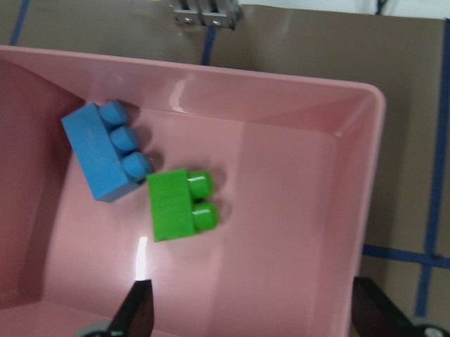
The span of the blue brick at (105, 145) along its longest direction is 9.7 cm.
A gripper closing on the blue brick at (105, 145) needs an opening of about 6.1 cm.
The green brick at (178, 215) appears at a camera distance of 29.8 cm.
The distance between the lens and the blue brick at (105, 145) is 32.1 cm.
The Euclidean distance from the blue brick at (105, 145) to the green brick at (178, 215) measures 10.3 cm.
